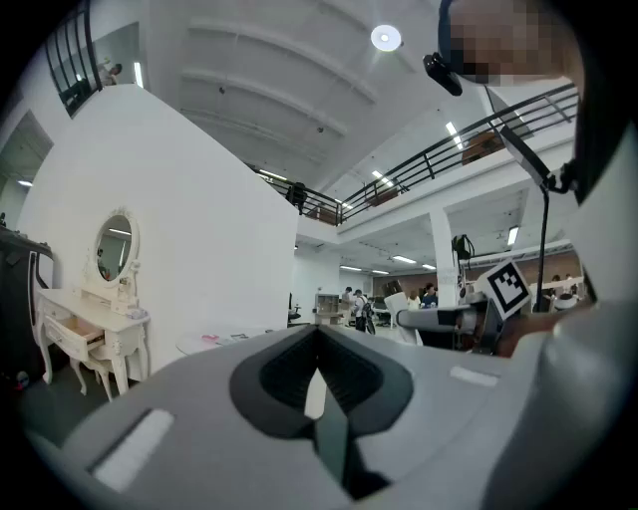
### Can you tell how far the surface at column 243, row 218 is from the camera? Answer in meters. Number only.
1.35

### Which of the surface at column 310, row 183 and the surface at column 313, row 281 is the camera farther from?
surface at column 310, row 183

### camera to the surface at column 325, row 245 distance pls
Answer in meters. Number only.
4.18

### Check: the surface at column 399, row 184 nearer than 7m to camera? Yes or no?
yes

